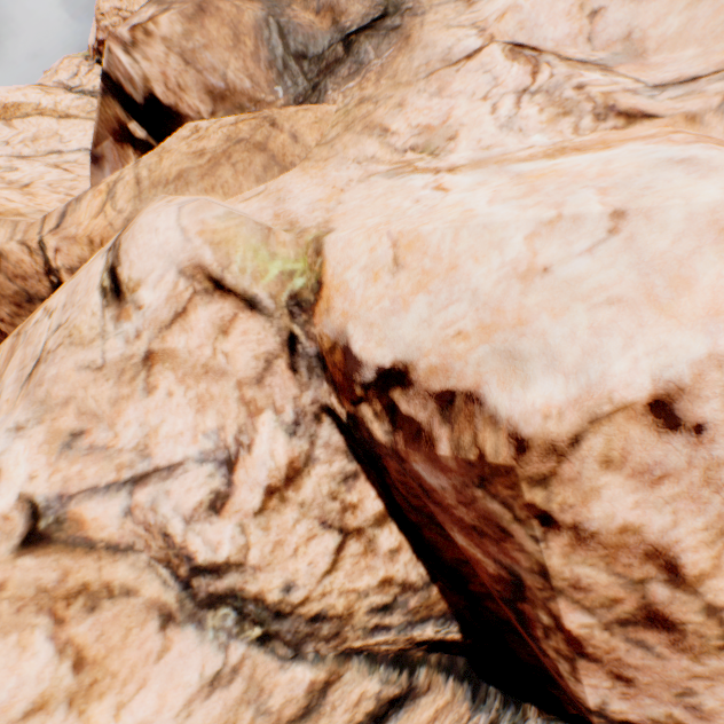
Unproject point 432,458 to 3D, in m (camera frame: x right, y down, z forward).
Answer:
(0.74, 1.02, 3.86)

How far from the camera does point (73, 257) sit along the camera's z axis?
28.7 ft

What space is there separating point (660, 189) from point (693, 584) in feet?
10.7

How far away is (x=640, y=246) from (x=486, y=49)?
5581 mm

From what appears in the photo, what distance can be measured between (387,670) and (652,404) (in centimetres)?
653

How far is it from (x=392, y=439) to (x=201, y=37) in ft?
33.5

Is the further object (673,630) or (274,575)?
(274,575)

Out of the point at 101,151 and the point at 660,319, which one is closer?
the point at 660,319

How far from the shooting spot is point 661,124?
4125 mm

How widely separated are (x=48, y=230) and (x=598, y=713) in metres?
13.3

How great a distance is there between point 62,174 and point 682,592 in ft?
66.4

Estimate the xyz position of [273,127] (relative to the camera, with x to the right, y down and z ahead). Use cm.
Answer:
(-197, -521, 816)

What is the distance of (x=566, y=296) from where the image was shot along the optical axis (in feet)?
10.5

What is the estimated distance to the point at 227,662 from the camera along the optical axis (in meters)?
5.27

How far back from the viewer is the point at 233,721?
17.5ft

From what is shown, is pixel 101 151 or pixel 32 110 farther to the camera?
pixel 32 110

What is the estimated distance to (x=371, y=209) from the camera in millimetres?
5499

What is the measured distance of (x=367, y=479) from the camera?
18.7 feet

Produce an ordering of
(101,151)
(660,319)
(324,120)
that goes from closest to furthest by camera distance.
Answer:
(660,319) < (324,120) < (101,151)

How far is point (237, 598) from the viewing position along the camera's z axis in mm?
5393

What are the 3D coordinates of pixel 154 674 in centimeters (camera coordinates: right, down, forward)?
(-278, 418, 492)

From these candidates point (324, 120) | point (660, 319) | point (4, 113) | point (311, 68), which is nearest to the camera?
point (660, 319)

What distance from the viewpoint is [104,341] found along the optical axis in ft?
18.1
